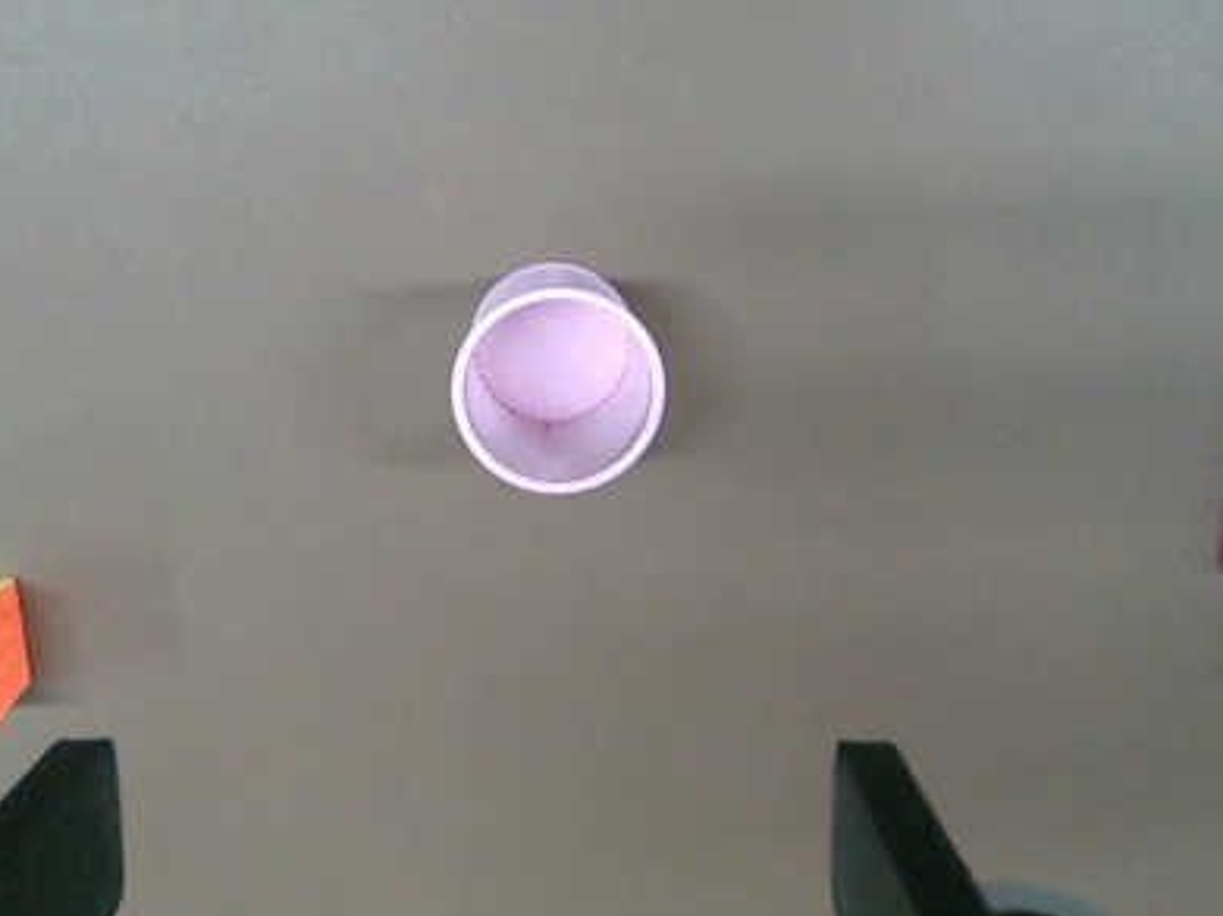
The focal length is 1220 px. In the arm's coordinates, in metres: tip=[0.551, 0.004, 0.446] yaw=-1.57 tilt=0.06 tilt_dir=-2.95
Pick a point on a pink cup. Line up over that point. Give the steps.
Pink cup: pixel (556, 365)
Where the gripper would land: (524, 358)
Offset right in the picture: about 0.016 m
Offset up in the picture: about -0.004 m
Picture right, in the arm's axes = (cos(yaw), sin(yaw)) = (cos(-1.57), sin(-1.57)) = (0.001, -1.000)
Picture up, in the arm's axes = (-sin(yaw), cos(yaw)) = (1.000, 0.001)
Move = offset right * picture right + offset up * picture up = 0.016 * (0.001, -1.000) + (-0.004) * (1.000, 0.001) = (-0.004, -0.016) m
Target = tip + move = (0.551, 0.004) + (-0.004, -0.016) = (0.547, -0.012) m
Length of the move = sqrt((-0.004)^2 + (-0.016)^2) = 0.016 m
Lined up before moving (within 0.02 m)? 0.016 < 0.02, so yes
